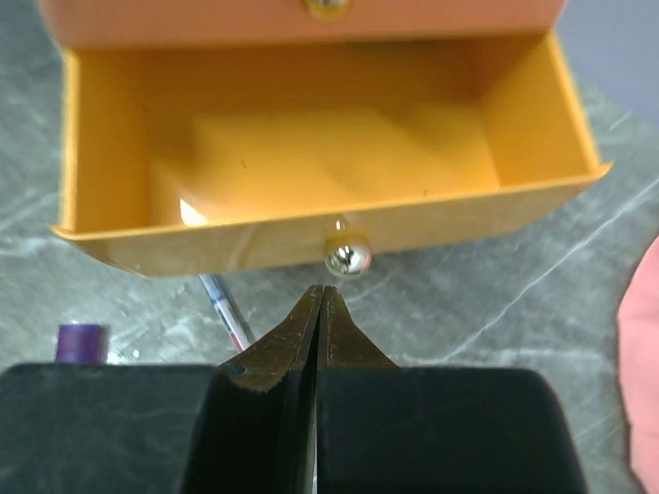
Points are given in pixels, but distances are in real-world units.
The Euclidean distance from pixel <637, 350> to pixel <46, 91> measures 54.2 cm.
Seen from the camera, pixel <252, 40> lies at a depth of 16.8 cm.
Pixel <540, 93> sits 20.1 cm from the camera.
